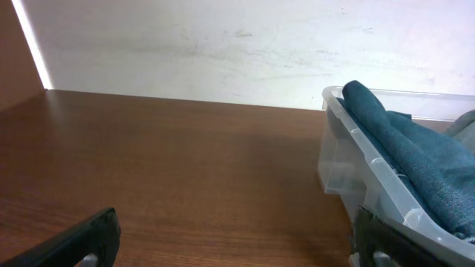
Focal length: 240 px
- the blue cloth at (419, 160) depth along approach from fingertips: 94 millimeters.
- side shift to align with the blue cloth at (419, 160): Right: 148 millimeters.
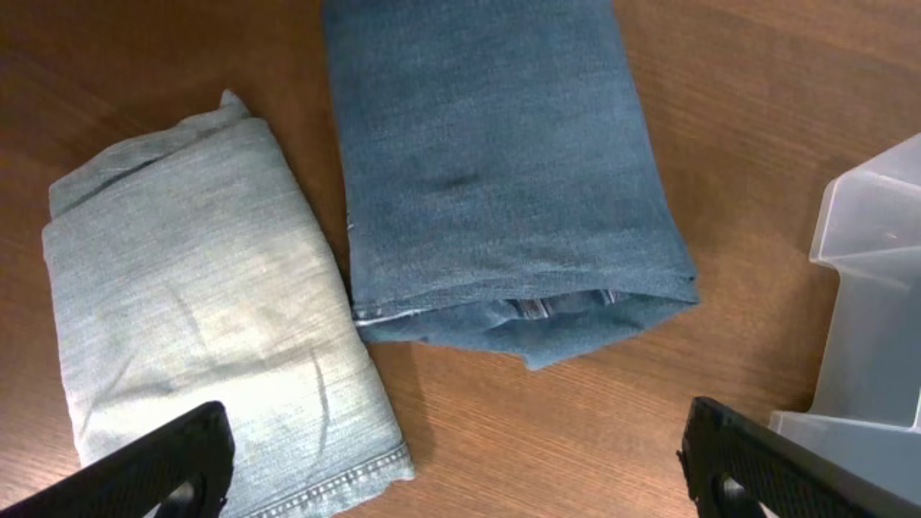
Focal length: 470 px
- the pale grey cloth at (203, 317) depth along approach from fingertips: 153 millimeters.
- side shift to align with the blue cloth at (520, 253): Right: 32 millimeters.
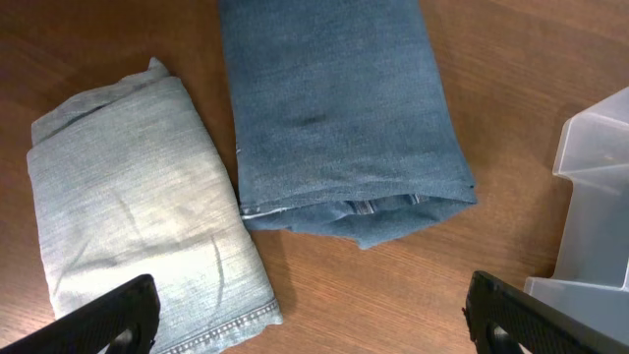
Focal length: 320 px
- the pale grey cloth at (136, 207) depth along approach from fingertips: 155 millimeters.
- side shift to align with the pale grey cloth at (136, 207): Left: 149 millimeters.
